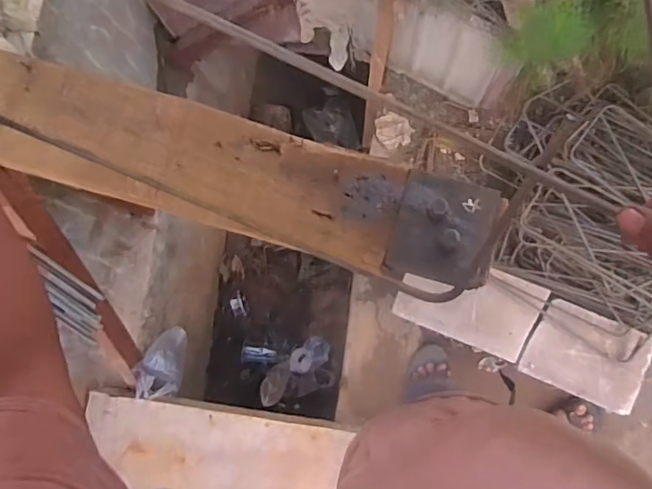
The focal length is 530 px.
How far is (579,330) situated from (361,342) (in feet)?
1.720

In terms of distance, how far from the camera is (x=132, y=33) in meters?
1.365

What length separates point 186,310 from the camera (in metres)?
1.668

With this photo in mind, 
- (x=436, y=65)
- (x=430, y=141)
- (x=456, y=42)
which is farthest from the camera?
(x=430, y=141)

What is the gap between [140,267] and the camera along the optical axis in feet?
4.765

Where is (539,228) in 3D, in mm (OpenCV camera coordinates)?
(506, -37, 1223)

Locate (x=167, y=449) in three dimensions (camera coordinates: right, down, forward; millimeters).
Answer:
(-368, 476, 1270)

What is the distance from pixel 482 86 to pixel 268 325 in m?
1.074

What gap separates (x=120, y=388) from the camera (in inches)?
54.42

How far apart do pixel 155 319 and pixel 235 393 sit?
1.617ft

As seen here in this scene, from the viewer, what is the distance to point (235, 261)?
188.3cm

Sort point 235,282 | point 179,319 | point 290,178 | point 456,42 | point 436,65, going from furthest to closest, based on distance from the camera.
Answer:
point 235,282 → point 179,319 → point 436,65 → point 456,42 → point 290,178

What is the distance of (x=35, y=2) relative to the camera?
1074 millimetres

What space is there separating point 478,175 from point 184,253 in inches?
35.31

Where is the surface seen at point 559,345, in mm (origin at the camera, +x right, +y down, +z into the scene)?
(541, 234, 1192)

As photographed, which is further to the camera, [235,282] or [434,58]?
[235,282]

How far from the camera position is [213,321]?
71.23 inches

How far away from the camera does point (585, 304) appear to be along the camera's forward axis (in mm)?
1215

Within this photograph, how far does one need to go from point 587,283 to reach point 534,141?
35.3 centimetres

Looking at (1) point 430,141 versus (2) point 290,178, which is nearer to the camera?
(2) point 290,178

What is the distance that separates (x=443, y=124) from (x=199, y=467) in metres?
1.020

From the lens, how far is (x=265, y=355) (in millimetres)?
1845

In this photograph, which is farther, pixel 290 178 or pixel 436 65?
pixel 436 65
